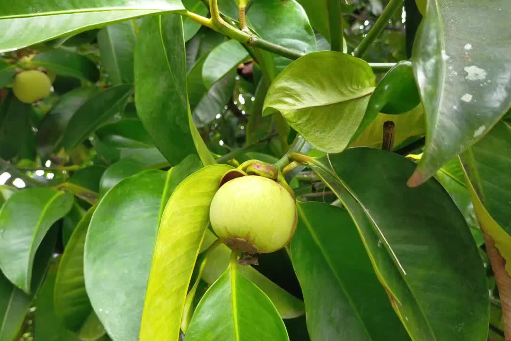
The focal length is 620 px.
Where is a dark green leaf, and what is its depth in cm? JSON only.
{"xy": [164, 89], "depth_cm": 42.4}
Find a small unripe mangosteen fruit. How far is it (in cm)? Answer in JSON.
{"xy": [253, 215], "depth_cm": 34.0}
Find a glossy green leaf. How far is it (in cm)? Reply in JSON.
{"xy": [122, 233], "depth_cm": 38.0}
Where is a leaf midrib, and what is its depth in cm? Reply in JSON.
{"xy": [59, 13], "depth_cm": 37.6}
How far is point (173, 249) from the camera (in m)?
0.343
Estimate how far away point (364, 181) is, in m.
0.349
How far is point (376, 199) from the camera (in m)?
0.339
